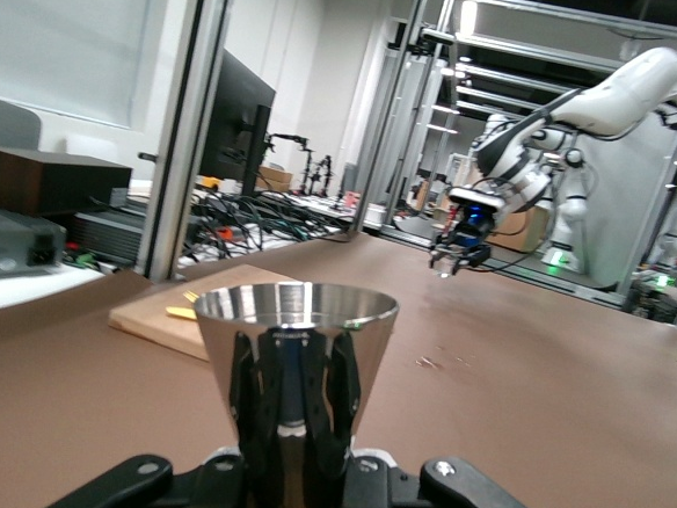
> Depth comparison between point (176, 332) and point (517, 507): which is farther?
point (176, 332)
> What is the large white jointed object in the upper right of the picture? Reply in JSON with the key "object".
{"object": "robot arm"}
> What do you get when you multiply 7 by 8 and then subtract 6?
50
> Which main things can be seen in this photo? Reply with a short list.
Metal cup, gripper, wooden board, robot arm, monitor, cables
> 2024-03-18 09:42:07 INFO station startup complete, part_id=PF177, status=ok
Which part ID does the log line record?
The part ID recorded in the log line is PF177.
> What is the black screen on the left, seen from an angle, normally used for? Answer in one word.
Display
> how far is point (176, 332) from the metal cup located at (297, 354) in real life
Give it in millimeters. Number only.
378
